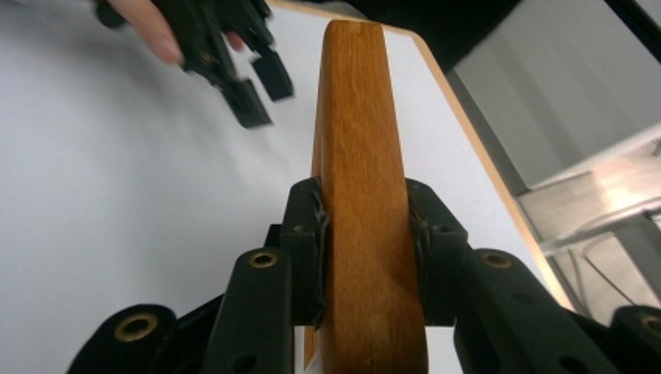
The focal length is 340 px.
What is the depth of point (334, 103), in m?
0.104
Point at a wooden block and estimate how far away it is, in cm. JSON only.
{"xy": [354, 117], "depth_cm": 10.2}
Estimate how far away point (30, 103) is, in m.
0.231
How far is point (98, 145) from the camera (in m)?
0.240
